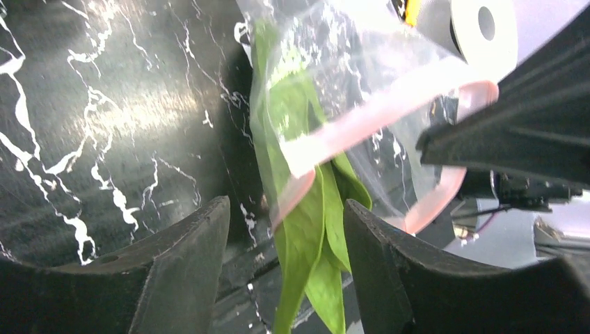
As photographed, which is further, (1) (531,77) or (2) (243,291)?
(2) (243,291)

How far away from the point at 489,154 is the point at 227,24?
0.848 ft

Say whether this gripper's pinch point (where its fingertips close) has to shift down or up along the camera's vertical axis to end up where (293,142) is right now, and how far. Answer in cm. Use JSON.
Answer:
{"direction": "up", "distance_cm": 3.0}

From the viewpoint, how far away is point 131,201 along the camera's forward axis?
243mm

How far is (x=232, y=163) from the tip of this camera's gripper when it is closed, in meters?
0.153

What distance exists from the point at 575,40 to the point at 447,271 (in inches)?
4.66

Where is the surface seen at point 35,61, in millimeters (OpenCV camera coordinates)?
(-183, -78, 214)

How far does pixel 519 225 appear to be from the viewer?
616mm

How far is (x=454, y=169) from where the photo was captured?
0.156 m

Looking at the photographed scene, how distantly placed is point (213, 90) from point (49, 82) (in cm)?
12.4

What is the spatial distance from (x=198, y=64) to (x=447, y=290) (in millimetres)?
278

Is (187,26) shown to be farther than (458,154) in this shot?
Yes

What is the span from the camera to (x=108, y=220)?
23.4 cm

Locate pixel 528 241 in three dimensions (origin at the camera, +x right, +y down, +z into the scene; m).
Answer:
(0.514, 0.153, 0.638)

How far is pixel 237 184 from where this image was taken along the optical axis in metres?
0.293

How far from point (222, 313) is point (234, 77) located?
22.7cm

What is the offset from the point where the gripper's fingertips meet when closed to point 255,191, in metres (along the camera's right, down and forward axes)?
(-0.032, 0.004, 0.153)

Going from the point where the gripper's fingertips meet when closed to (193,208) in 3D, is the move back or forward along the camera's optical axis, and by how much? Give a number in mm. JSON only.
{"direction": "forward", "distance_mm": 120}

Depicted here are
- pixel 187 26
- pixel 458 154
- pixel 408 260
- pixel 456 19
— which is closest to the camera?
pixel 408 260

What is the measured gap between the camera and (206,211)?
0.397ft

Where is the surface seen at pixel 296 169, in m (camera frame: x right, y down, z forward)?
(0.003, 0.000, 0.139)

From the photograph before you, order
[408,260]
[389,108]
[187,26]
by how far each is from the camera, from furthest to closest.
1. [187,26]
2. [389,108]
3. [408,260]

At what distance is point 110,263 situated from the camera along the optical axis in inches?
2.78

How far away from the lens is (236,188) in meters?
0.291

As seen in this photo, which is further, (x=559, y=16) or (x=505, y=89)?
(x=559, y=16)

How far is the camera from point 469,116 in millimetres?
133
